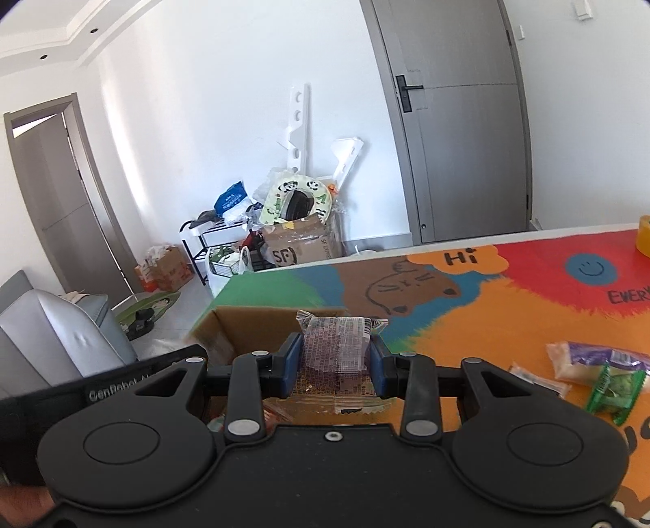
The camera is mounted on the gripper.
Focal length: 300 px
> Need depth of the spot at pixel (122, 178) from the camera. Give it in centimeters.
213.7 cm
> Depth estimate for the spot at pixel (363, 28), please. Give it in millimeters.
1348 mm
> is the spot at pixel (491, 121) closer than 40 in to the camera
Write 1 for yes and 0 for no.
0
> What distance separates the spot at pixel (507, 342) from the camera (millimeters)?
289 mm
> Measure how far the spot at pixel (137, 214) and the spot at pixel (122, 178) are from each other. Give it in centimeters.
36.9 cm
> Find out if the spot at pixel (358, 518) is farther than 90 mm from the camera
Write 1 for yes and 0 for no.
0
